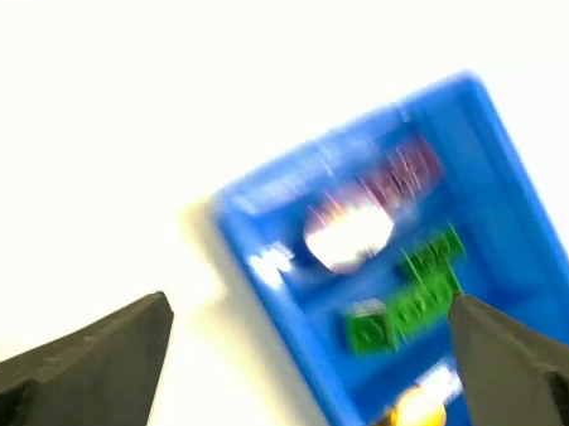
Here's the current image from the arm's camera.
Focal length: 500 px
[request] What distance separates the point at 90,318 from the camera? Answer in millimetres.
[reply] The camera is 330 mm from the point at 90,318.
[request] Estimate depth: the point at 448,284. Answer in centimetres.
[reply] The point at 448,284 sits about 38.3 cm away.
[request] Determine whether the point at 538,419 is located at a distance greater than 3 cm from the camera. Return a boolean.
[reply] True
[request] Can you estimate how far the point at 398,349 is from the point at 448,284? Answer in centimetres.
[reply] My estimate is 6.7 cm.
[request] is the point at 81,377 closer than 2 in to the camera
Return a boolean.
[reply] False
